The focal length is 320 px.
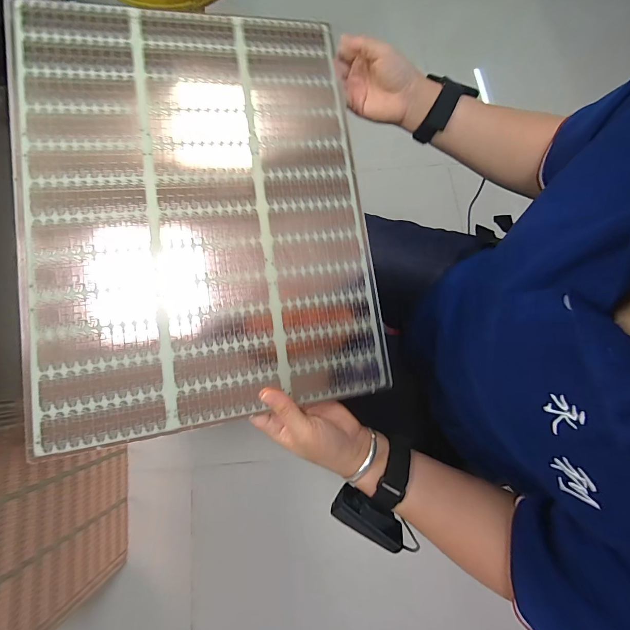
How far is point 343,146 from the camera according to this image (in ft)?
1.213

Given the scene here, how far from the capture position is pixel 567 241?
249mm

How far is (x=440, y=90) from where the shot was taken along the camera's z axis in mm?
374

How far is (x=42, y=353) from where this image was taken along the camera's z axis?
276 millimetres

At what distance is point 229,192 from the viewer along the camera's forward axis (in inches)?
13.15

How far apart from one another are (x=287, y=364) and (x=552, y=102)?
2254 mm

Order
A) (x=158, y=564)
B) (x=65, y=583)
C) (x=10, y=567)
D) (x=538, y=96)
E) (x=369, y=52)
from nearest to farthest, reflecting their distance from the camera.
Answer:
(x=369, y=52)
(x=10, y=567)
(x=65, y=583)
(x=158, y=564)
(x=538, y=96)

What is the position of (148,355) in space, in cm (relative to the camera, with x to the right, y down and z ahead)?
(-16.0, 3.7, 30.2)

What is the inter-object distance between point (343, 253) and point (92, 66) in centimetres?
32.3

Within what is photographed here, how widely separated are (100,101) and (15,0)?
0.125 m

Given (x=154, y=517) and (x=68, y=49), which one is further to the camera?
(x=154, y=517)

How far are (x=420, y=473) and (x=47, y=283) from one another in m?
0.402

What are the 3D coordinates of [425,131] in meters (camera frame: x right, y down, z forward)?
(0.136, -0.231, 0.391)

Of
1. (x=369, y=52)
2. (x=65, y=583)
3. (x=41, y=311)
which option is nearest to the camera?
(x=41, y=311)

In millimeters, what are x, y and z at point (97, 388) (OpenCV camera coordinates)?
(-198, 65, 286)

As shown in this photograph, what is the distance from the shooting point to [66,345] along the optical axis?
0.282m

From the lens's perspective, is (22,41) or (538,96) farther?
(538,96)

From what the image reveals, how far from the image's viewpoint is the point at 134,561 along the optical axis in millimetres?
798

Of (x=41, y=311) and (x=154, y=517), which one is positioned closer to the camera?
(x=41, y=311)

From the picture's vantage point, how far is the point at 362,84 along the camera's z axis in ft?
1.273

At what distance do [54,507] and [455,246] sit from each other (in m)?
0.843

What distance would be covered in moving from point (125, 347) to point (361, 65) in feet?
1.382

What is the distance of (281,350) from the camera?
33.7 cm
